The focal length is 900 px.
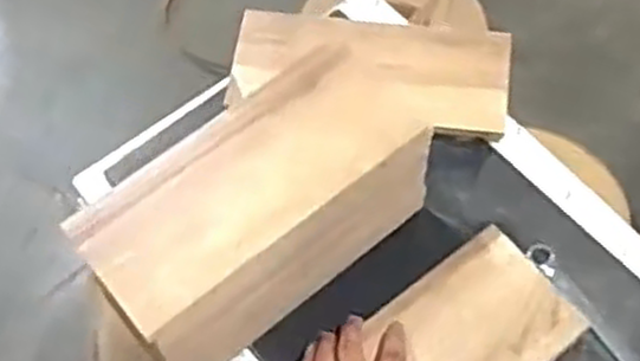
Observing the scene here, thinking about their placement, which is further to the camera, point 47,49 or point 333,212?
point 47,49

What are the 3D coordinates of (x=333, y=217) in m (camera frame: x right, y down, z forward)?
(0.011, 0.032, 0.789)

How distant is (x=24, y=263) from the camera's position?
1.87m

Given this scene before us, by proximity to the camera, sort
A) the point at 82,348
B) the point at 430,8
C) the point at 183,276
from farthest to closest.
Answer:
the point at 430,8, the point at 82,348, the point at 183,276

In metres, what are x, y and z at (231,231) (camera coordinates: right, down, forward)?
(-0.074, 0.043, 0.755)

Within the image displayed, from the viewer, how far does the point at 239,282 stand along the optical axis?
0.76m

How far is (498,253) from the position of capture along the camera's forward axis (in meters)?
0.83

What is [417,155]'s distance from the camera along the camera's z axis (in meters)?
0.82

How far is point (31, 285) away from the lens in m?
1.85

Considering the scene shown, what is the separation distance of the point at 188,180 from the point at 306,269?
0.460 feet

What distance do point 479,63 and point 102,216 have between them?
0.44 m

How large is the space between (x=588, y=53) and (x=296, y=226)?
1.50 meters

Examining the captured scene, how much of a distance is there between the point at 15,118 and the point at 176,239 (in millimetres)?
1388

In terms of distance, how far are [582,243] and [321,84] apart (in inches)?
11.54

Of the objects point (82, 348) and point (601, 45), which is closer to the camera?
point (82, 348)

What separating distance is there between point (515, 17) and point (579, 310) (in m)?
1.48

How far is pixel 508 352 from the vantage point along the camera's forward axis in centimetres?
79.4

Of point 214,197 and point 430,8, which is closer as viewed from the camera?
point 214,197

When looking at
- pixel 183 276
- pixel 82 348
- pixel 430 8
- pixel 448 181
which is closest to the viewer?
pixel 183 276

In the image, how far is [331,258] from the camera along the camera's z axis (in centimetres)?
85.3

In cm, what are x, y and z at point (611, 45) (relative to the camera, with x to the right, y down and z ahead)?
(67.7, -31.4, 207.8)

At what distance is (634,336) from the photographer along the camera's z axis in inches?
32.38

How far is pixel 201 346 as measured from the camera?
0.78 meters
